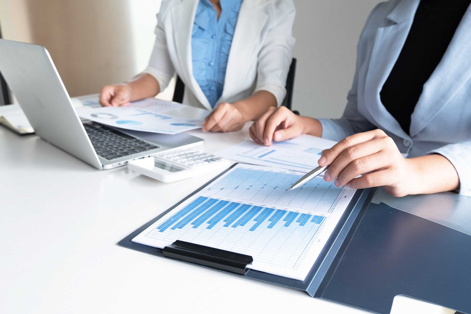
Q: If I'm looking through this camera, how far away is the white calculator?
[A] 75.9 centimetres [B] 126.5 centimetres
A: A
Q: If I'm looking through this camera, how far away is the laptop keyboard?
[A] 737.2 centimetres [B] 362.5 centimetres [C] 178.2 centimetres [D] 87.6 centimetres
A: D
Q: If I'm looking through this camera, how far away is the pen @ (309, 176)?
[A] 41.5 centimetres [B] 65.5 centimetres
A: B
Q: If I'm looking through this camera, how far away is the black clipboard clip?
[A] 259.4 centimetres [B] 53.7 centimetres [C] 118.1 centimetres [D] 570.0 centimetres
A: B
